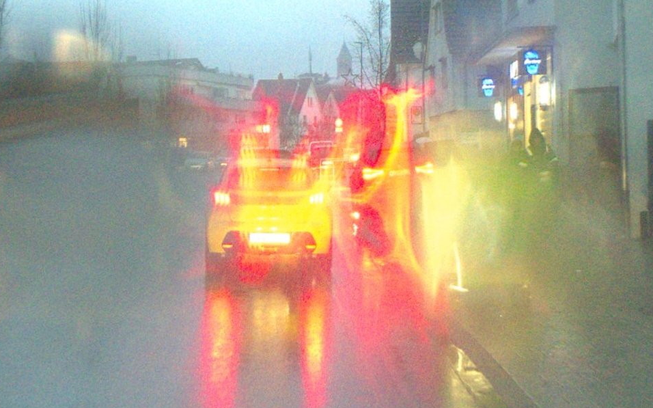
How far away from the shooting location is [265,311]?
14.1m

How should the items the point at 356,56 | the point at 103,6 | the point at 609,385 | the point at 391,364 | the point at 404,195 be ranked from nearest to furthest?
1. the point at 609,385
2. the point at 391,364
3. the point at 404,195
4. the point at 356,56
5. the point at 103,6

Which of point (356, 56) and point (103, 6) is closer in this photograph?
point (356, 56)

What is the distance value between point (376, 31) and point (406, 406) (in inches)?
970

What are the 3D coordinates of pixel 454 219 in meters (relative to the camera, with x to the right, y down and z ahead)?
(1.24, 0.14, 10.78)

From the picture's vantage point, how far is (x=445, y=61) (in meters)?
45.9

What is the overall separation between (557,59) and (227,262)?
38.3ft

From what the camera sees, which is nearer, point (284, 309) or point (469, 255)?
point (469, 255)

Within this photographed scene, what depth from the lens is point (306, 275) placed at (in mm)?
14041

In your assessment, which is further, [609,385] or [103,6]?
[103,6]

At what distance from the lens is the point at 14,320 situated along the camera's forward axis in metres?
10.2

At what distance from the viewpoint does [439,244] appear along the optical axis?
1140 centimetres

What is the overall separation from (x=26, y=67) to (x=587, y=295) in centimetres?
5755

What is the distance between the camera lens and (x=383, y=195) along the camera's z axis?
83.8 ft

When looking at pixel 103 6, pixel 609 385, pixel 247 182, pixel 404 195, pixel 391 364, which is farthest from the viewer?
pixel 103 6

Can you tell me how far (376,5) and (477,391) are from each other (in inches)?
842

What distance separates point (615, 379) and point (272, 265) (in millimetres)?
7143

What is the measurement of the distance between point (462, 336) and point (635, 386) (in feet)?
7.52

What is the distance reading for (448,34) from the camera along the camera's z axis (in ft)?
143

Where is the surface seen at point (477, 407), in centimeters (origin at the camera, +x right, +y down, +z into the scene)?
(144, 185, 1066)

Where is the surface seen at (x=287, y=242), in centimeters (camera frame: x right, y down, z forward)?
(-49, 46, 1406)

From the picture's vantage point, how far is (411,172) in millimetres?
25547

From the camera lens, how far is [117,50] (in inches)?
1500
